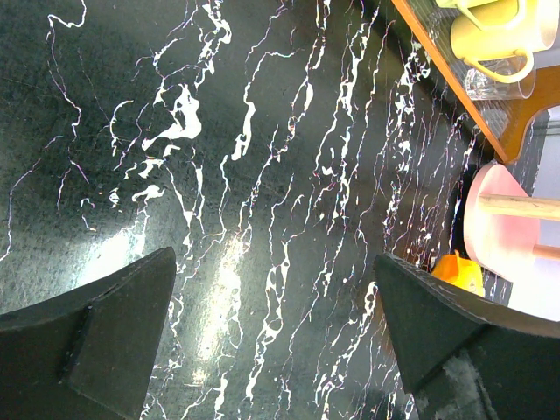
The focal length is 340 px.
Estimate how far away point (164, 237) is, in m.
0.258
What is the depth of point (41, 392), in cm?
6.3
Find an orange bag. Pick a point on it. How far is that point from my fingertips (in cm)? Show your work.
Where the fingertips would meet: pixel (276, 257), depth: about 14.9 cm
Orange bag: pixel (459, 271), depth: about 47.6 cm
Ahead = object depth - fingertip depth = 47.6 - 14.9 = 32.7 cm
Right of the fingertips: about 25.3 cm
Down from the fingertips: about 6.3 cm
Straight-line distance = sqrt(ahead^2 + right^2 + down^2) = sqrt(32.7^2 + 25.3^2 + 6.3^2) = 41.8 cm
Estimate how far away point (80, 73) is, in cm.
21.1
